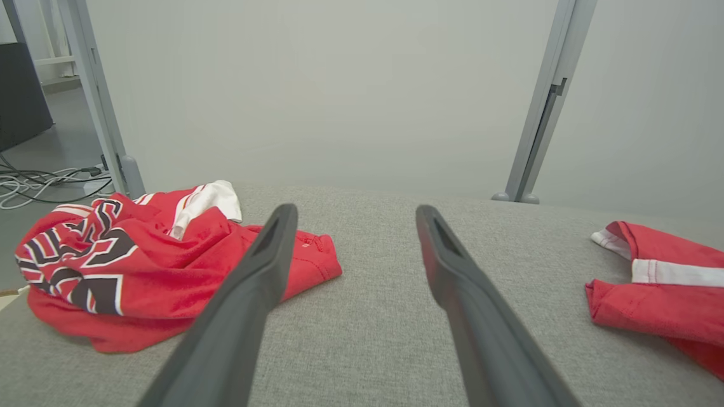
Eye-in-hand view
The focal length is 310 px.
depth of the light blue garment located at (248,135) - not in frame
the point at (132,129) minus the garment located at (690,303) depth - 0.560 meters
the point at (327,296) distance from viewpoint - 0.256 meters
